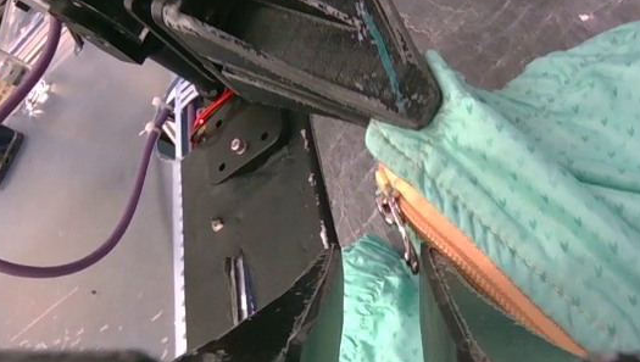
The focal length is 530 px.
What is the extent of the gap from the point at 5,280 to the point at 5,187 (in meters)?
0.149

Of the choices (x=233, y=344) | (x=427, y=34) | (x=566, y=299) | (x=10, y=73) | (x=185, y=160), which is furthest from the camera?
(x=10, y=73)

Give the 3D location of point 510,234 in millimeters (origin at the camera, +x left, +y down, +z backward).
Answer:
(-47, 13, -125)

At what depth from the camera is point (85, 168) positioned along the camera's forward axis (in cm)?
52.7

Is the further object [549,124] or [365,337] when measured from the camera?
[365,337]

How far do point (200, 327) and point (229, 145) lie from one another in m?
0.120

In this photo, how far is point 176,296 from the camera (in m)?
0.354

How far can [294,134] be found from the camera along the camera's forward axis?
341 mm

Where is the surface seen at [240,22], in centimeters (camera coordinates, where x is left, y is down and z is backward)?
(2.3, -4.8, -16.6)

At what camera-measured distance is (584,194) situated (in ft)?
0.390

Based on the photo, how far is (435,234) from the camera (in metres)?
0.137

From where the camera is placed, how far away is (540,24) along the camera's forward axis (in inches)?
9.76

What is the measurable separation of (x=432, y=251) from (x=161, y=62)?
0.279 meters

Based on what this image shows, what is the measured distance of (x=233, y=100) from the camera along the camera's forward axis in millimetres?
386

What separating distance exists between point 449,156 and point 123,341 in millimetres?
314

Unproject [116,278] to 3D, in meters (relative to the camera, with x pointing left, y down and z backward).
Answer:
(0.151, 0.074, -0.415)

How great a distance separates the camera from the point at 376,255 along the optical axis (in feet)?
0.765

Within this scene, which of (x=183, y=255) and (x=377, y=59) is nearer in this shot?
(x=377, y=59)

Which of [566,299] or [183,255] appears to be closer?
[566,299]

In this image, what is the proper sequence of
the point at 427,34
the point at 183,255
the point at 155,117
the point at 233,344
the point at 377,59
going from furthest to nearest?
the point at 155,117 > the point at 183,255 > the point at 427,34 > the point at 377,59 > the point at 233,344

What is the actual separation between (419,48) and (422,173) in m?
0.174

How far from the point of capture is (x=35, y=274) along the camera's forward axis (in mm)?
327

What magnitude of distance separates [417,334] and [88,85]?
531 millimetres
